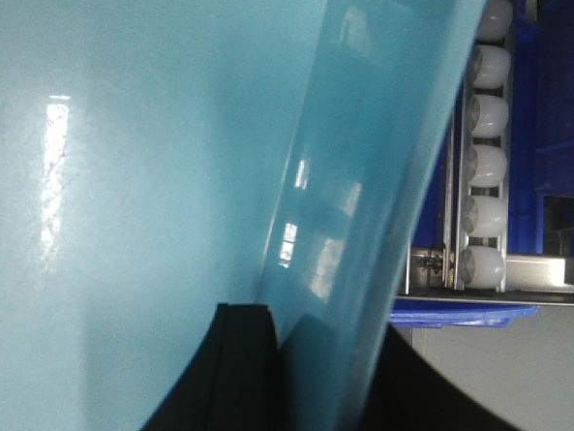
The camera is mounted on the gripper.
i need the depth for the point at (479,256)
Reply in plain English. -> The distance from the camera to the point at (479,256) comes out to 0.297 meters.
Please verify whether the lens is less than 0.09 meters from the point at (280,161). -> No.
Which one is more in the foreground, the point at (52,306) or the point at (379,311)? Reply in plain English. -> Of the point at (379,311) and the point at (52,306), the one nearer the lens is the point at (379,311).
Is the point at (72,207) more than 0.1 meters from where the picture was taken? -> Yes.
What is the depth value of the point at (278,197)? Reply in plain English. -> The point at (278,197) appears at a camera distance of 0.183 meters.
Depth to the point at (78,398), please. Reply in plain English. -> The distance from the camera to the point at (78,398) is 0.182 meters.
